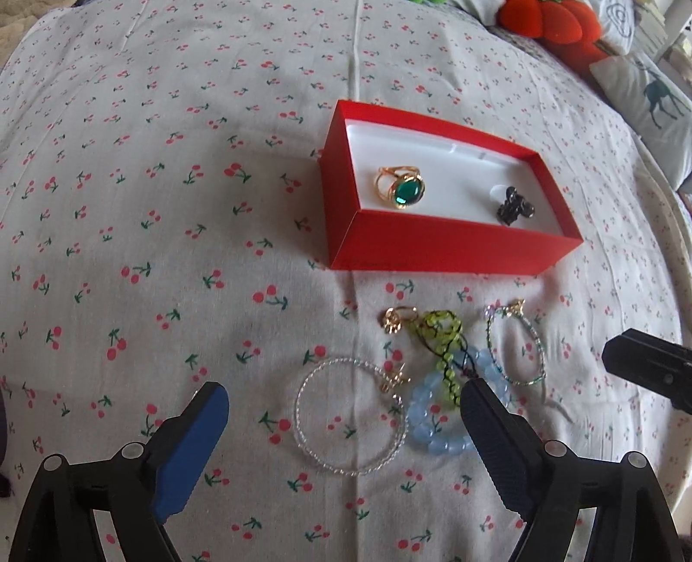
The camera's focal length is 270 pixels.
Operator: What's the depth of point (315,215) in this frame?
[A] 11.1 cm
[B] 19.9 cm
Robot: B
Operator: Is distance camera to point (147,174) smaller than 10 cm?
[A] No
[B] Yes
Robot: A
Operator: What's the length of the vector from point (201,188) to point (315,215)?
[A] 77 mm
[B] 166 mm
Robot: A
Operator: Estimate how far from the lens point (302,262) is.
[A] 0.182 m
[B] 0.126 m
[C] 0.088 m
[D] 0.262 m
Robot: A
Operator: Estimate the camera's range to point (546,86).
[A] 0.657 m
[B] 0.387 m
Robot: B
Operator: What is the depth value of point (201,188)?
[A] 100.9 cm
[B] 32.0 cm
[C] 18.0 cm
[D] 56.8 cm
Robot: C
